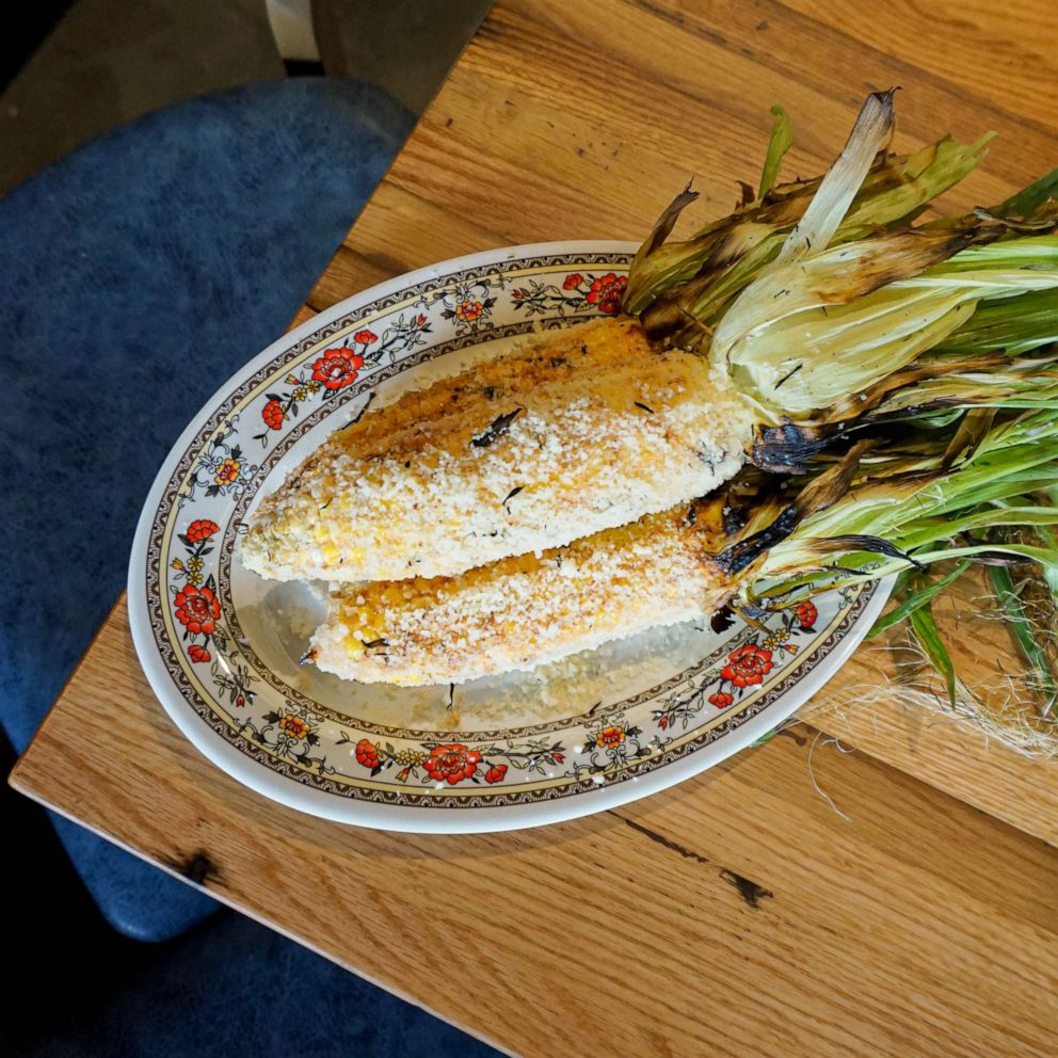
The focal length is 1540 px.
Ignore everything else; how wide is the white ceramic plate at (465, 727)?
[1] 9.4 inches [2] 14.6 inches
[1]
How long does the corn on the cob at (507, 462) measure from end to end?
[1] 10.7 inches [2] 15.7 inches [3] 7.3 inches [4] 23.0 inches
[3]
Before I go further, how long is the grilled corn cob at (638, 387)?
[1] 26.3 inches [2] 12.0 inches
[2]
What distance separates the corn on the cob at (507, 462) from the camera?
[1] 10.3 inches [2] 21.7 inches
[2]
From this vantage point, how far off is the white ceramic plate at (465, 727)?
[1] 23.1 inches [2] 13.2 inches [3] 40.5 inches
[1]
